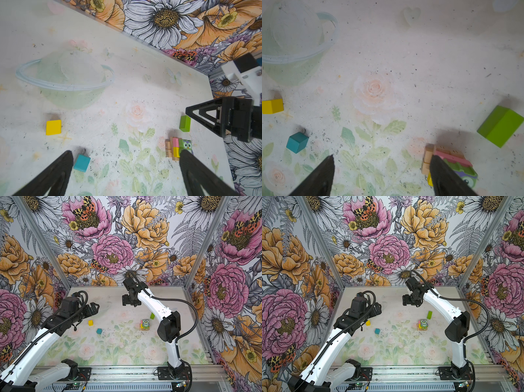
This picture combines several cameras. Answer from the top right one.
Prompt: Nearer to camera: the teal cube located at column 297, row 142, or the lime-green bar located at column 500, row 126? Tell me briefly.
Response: Pretty sure it's the lime-green bar.

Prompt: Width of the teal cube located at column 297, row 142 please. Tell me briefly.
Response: It's about 4.3 cm across.

